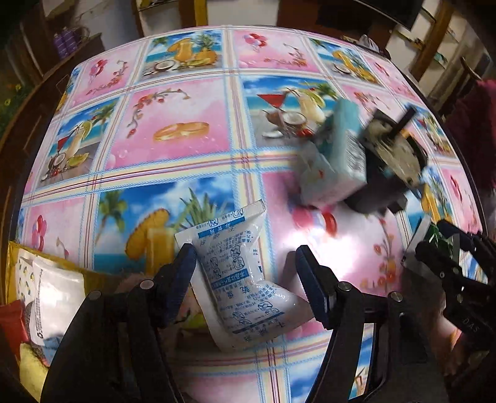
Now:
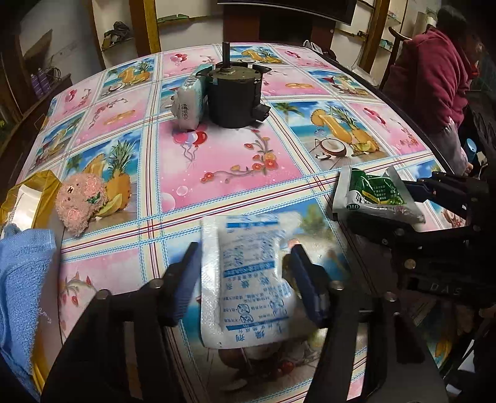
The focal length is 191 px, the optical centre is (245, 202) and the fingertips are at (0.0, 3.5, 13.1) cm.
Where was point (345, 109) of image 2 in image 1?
[440, 181]
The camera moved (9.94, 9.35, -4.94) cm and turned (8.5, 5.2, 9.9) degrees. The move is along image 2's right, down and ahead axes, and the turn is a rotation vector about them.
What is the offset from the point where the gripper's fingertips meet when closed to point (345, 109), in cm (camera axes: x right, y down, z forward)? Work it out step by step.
In image 1: (440, 181)
Lens distortion: large, but it mostly cancels out here
Corrected for the turn = (440, 181) rotated by (-8.5, -5.2, -9.9) degrees = (401, 181)
Parallax in y = 181 − 109 = 72 px
Pixels from centre = 181 − 202 = -21 px
Depth = (focal length × move down − pixels from centre × move ahead) / parallax = (191 × 9.35 − (-21) × (-4.94)) / 72 = (1785.85 − 103.74) / 72 = 1682.11 / 72 = 23.4 cm
Right of the camera ≈ 14.9 cm
Down from the camera ≈ -13.9 cm
From the fingertips = (right, down, depth) − fingertips = (14.9, -13.9, 23.4) − (0.0, 3.5, 13.1) = (14.9, -17.4, 10.3) cm
Between the fingers? no
